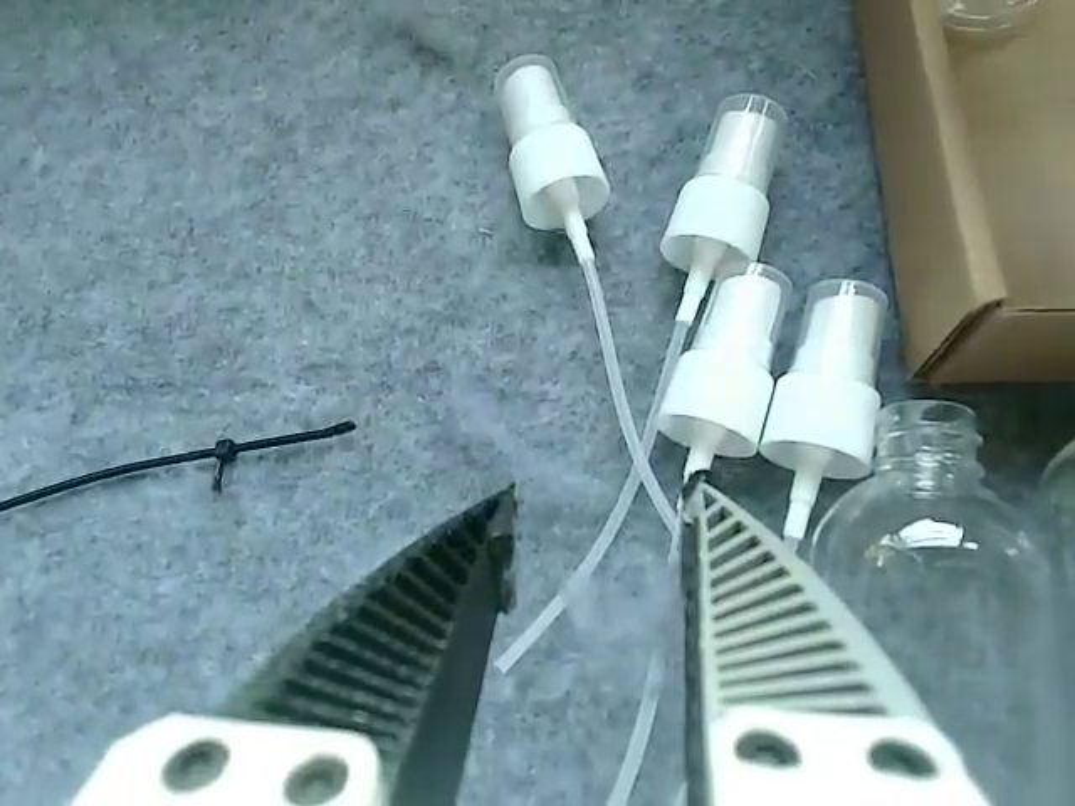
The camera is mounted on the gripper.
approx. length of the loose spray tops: 4.6 centimeters
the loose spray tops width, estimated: 1.8 centimeters
